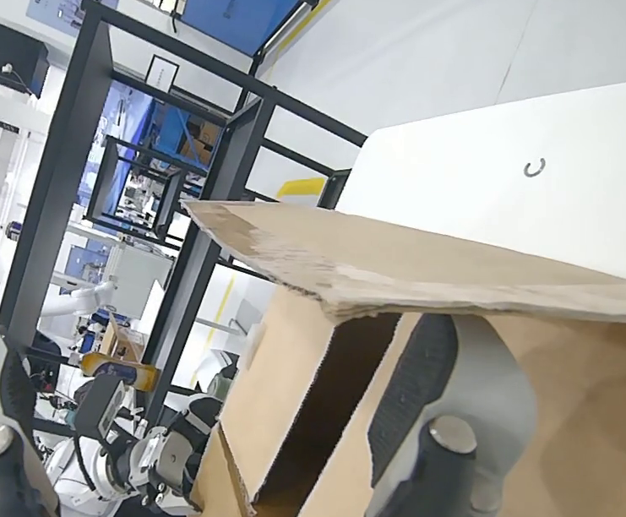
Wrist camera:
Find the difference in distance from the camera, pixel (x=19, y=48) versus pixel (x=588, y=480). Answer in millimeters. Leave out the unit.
2452
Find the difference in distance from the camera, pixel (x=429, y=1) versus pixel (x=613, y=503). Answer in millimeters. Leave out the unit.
1808
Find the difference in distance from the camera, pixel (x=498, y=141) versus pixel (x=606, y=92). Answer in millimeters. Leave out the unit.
83
